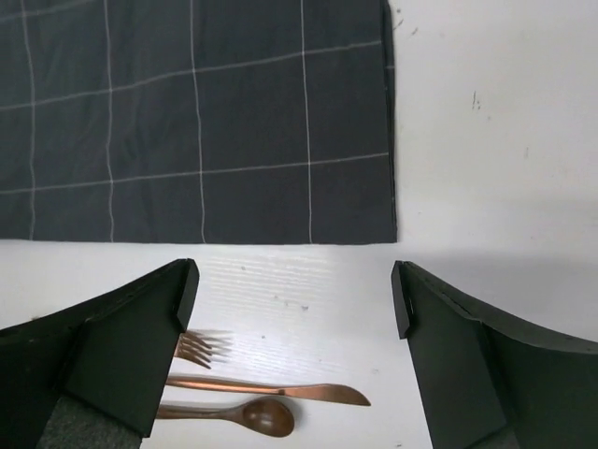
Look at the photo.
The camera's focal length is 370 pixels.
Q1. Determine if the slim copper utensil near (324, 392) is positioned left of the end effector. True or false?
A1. False.

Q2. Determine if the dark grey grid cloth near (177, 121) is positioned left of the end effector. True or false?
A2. True.

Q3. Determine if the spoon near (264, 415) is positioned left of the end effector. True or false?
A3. True.

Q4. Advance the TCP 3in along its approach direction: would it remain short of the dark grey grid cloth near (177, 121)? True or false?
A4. True.

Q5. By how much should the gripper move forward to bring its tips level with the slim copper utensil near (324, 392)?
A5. About 0.3in.

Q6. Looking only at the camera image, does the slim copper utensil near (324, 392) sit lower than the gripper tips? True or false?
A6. True.

